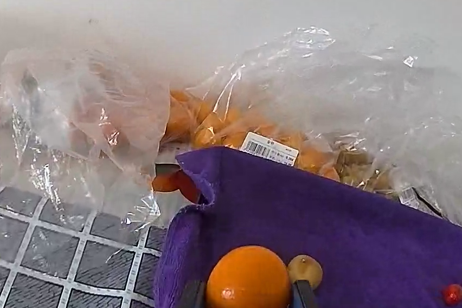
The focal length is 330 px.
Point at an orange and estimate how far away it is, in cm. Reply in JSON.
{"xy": [249, 289], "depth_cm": 10.7}
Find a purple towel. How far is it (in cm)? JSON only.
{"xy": [361, 241], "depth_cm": 31.6}
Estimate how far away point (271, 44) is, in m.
0.326
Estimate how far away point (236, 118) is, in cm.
34.7
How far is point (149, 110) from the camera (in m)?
0.286
